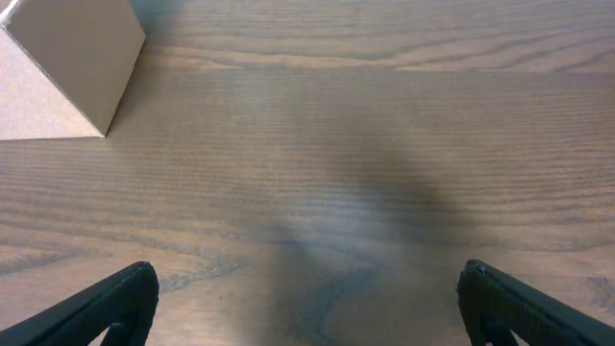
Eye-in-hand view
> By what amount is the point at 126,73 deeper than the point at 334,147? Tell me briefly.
By about 0.042 m.
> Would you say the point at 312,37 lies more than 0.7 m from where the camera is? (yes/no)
no
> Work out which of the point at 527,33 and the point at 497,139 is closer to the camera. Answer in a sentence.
Pretty sure it's the point at 497,139.
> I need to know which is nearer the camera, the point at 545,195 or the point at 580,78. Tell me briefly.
Going with the point at 545,195.
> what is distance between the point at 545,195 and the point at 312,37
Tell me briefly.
Roughly 0.238 m.
